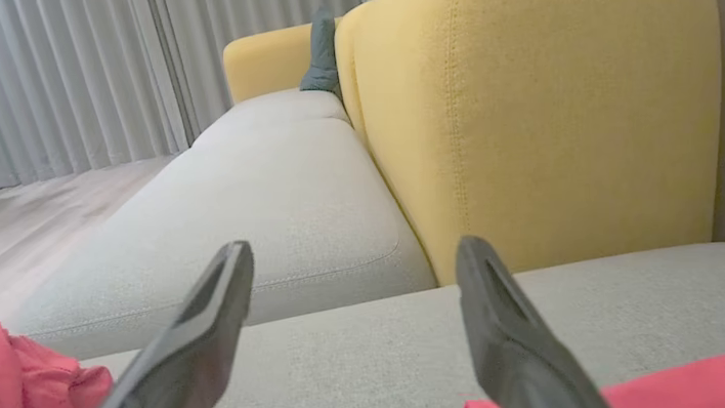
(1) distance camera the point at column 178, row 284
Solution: 2.0 ft.
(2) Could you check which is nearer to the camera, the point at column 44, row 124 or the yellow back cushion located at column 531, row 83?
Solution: The yellow back cushion located at column 531, row 83.
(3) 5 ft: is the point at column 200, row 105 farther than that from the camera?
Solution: Yes.
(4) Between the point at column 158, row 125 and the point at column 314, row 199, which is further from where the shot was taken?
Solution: The point at column 158, row 125.
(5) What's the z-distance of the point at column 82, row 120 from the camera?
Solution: 11.8 ft.
